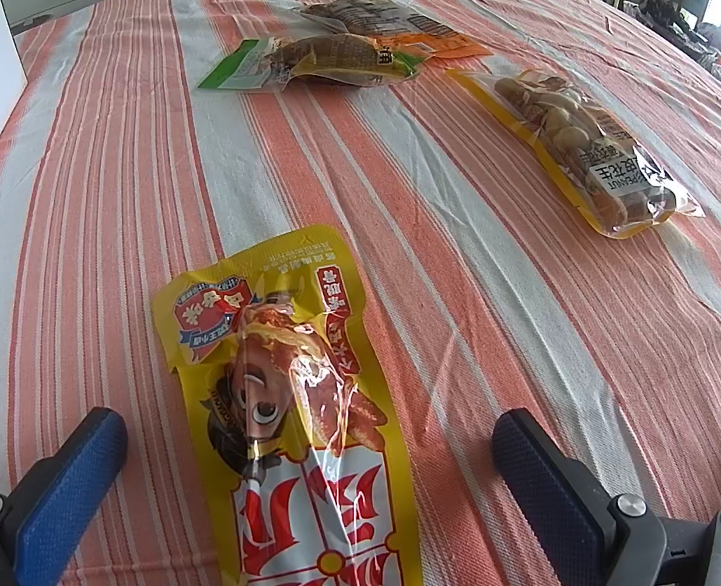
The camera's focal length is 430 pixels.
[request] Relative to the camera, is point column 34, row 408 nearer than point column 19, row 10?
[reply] Yes.
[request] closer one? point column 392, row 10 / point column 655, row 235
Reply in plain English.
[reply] That would be point column 655, row 235.
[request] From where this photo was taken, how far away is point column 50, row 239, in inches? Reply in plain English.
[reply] Estimated at 5.5 inches.
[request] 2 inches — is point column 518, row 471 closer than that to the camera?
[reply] No.
